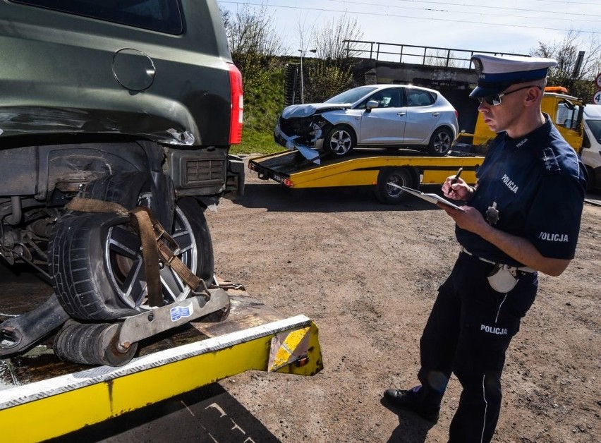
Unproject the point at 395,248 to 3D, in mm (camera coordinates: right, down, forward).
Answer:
(1301, 373, 6477)

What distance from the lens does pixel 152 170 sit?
7.83 feet

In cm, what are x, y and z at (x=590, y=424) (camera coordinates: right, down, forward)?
(193, 135, 314)

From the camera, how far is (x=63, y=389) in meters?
1.58

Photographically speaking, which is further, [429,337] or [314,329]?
[429,337]

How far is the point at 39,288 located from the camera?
305 cm

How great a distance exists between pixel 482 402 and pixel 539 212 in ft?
3.38

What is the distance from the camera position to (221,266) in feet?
17.6

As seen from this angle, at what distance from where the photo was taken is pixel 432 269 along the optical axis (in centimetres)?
581

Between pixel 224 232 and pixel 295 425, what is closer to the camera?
pixel 295 425

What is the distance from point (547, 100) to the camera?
12.0 m

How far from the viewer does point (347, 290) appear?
4.95m

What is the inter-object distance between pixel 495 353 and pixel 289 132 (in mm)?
7043

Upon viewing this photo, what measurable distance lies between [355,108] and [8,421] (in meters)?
8.14

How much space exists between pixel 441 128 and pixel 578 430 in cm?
775

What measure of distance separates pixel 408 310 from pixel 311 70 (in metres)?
18.9

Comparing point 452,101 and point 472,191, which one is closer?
point 472,191

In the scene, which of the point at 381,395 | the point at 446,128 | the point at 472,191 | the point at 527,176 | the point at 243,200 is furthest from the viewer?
the point at 446,128

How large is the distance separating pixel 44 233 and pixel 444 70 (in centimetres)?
2528

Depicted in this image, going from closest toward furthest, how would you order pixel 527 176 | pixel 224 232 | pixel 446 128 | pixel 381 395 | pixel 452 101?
pixel 527 176 → pixel 381 395 → pixel 224 232 → pixel 446 128 → pixel 452 101

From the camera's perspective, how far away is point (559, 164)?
2.12 metres

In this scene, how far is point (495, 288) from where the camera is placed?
2.35 m

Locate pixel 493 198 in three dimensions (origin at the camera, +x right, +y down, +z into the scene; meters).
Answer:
(0.98, -0.12, 2.40)
